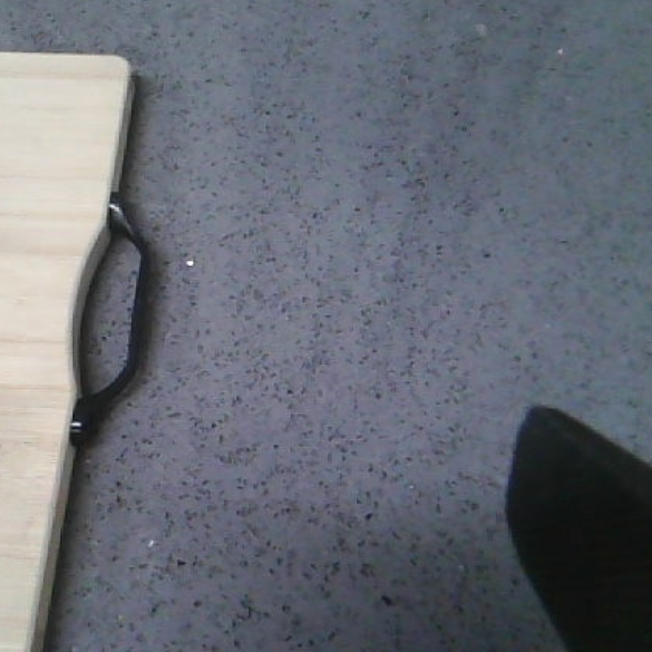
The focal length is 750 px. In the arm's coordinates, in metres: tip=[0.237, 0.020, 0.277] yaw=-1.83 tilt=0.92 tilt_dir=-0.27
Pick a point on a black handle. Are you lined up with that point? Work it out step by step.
Black handle: pixel (138, 315)
Where the gripper would land if lowered straight down: (233, 621)
Offset right in the picture ≈ -0.036 m
Offset up in the picture ≈ 0.112 m
Picture right, in the arm's axes = (cos(yaw), sin(yaw)) = (cos(-1.83), sin(-1.83)) = (-0.256, -0.967)
Picture up, in the arm's axes = (-sin(yaw), cos(yaw)) = (0.967, -0.256)
Move = offset right · picture right + offset up · picture up = -0.036 · (-0.256, -0.967) + 0.112 · (0.967, -0.256) = (0.118, 0.006) m
Target = tip + move = (0.237, 0.020) + (0.118, 0.006) = (0.355, 0.026) m
Length of the move = √(0.118² + 0.006²) = 0.118 m
Lined up (within 0.02 m)? 0.118 ≥ 0.02, so no
